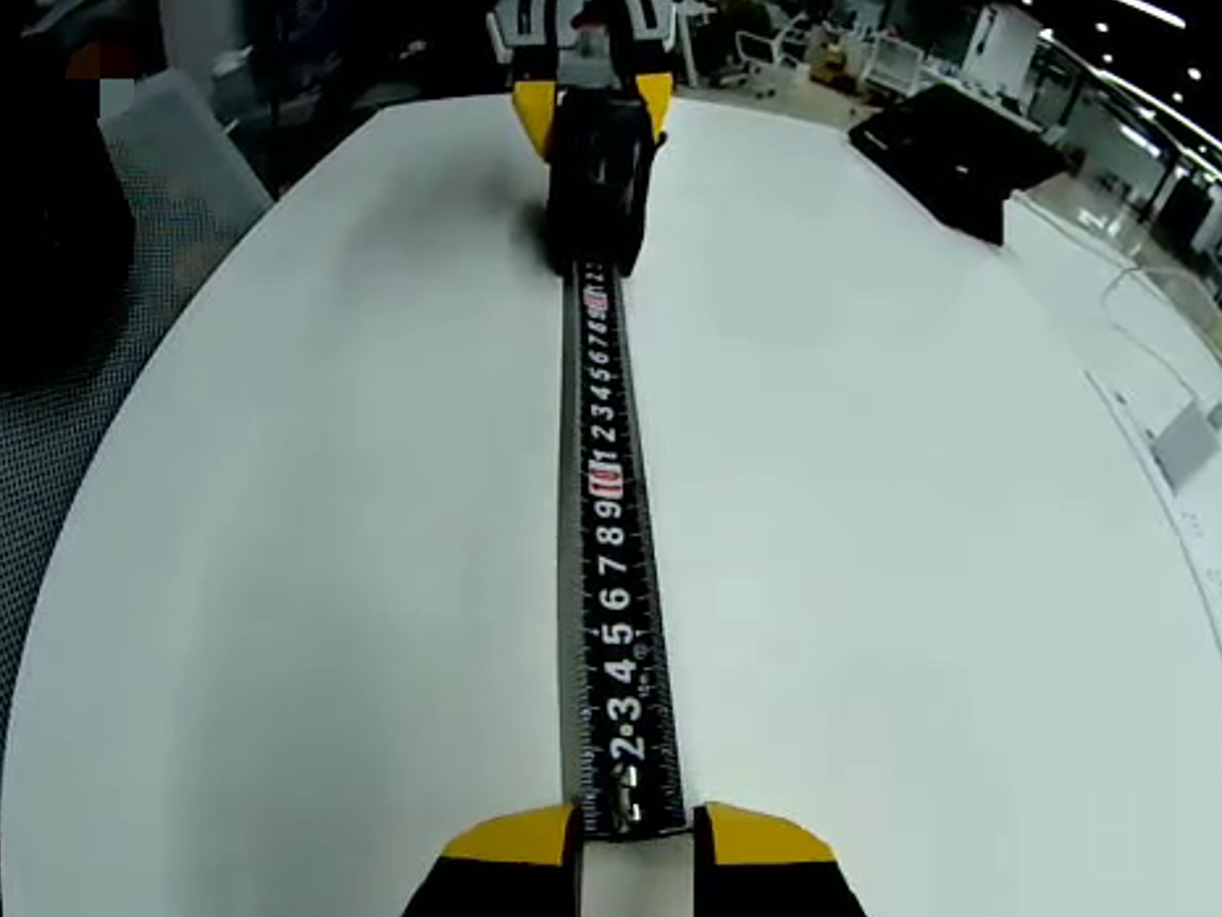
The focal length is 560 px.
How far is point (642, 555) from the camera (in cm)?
16.1
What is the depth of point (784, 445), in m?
0.20
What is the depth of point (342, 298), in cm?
22.8
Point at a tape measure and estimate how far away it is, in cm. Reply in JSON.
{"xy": [629, 794], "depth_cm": 11.9}
